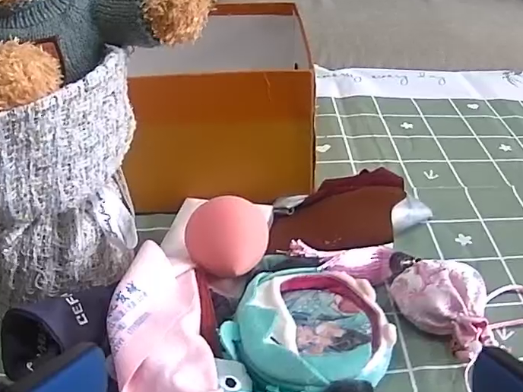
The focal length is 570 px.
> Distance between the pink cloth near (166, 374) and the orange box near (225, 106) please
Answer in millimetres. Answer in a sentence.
The actual distance between the pink cloth near (166, 374) and the orange box near (225, 106) is close to 206mm.
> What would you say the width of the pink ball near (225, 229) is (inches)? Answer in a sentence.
The real width of the pink ball near (225, 229) is roughly 2.0in.
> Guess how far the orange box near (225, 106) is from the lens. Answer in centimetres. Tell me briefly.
The orange box near (225, 106) is at a depth of 39.7cm.
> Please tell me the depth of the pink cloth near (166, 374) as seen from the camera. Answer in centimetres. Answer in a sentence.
The range from the camera to the pink cloth near (166, 374) is 26.0cm.
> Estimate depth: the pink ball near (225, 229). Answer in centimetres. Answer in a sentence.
The distance between the lens and the pink ball near (225, 229) is 34.2cm.
